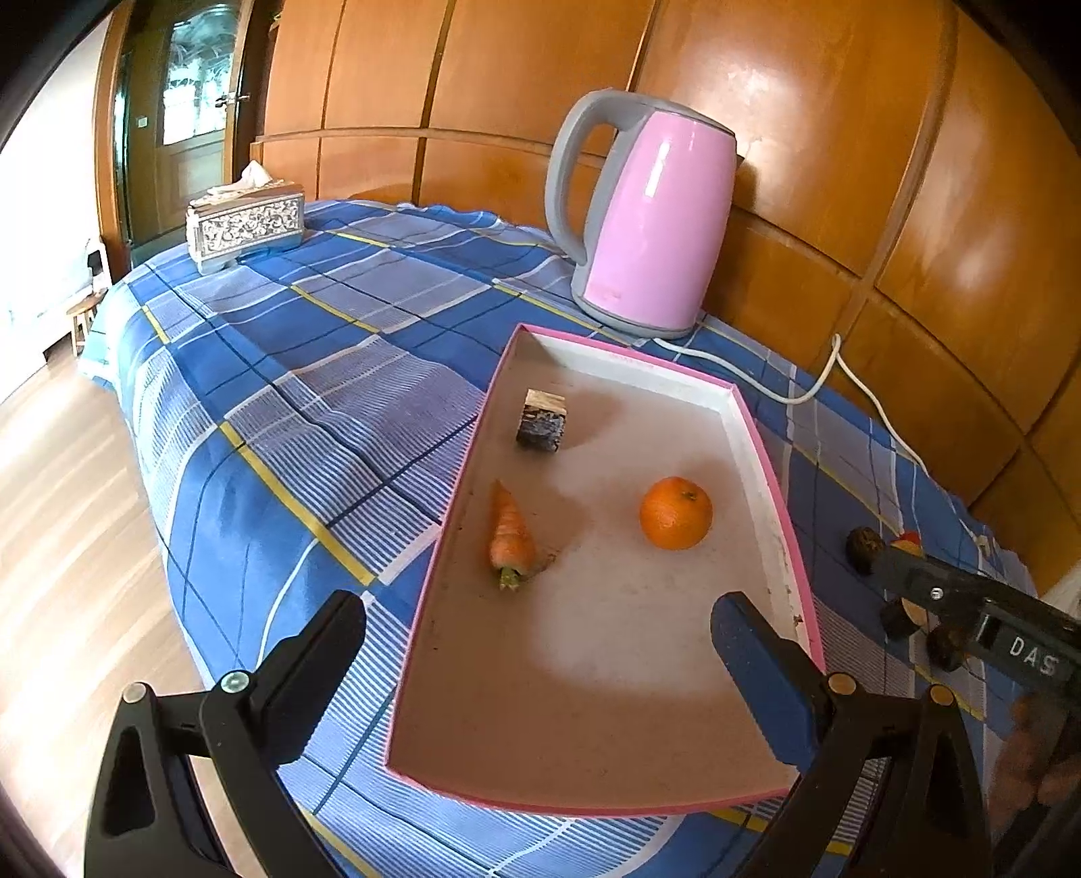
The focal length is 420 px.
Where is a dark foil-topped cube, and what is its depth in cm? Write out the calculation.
Location: (542, 425)
Endpoints: (536, 448), (549, 394)
Size in the image = √((549 - 536)² + (448 - 394)²) = 56 px
Actual size ≈ 3.3 cm
Depth = focal length × actual size / size in the image = 420 × 3.3 / 56 = 24.8 cm
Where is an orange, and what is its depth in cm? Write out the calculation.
Location: (677, 510)
Endpoints: (659, 547), (691, 482)
Size in the image = √((691 - 659)² + (547 - 482)²) = 72 px
Actual size ≈ 3.7 cm
Depth = focal length × actual size / size in the image = 420 × 3.7 / 72 = 21.6 cm
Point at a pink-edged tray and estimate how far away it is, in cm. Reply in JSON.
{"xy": [583, 693], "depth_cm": 15.6}
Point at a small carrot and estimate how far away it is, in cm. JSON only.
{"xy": [512, 550], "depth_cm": 17.8}
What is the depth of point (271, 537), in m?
0.179
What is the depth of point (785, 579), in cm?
19.9
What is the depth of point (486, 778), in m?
0.124
